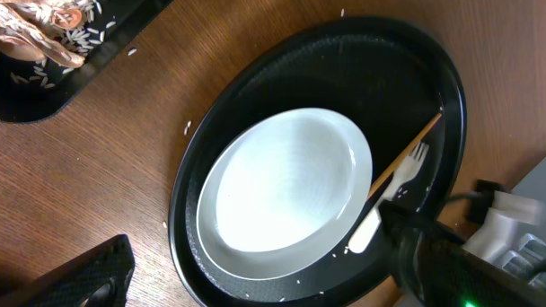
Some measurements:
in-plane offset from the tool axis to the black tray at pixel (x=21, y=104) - 15 cm to the left, then 2 cm up
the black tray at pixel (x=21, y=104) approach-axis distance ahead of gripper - 9 cm
